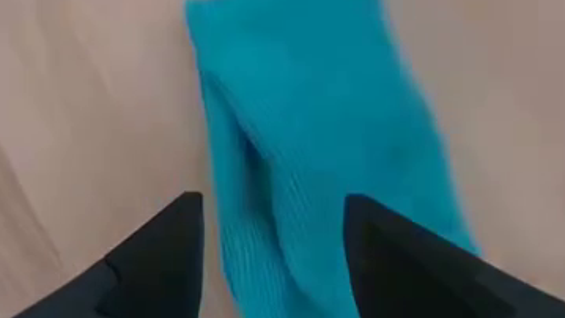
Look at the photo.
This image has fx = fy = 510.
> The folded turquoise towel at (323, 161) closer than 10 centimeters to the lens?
No.
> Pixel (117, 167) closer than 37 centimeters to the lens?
Yes.
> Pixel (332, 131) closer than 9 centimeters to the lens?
No.
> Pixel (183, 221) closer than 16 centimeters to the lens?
Yes.
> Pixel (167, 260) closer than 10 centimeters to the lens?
Yes.
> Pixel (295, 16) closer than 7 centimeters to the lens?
No.
